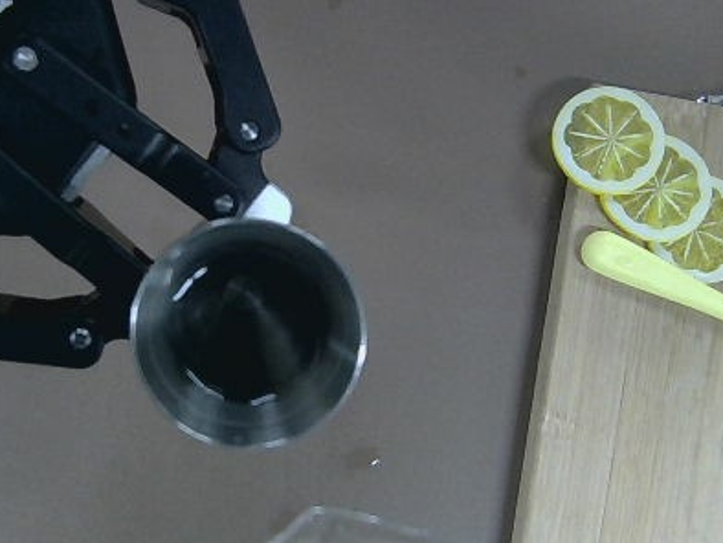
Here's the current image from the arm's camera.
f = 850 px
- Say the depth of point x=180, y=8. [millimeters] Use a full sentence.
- Point x=180, y=8 appears at a camera distance of 213 mm.
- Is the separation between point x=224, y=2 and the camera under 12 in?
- Yes
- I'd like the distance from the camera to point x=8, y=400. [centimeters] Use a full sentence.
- Point x=8, y=400 is at a depth of 43.9 cm.
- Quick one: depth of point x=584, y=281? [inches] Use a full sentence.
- The camera is separated from point x=584, y=281 by 18.3 in.
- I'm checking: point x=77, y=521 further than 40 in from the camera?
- No
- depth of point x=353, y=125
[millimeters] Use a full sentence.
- The z-distance from the camera to point x=353, y=125 is 472 mm.
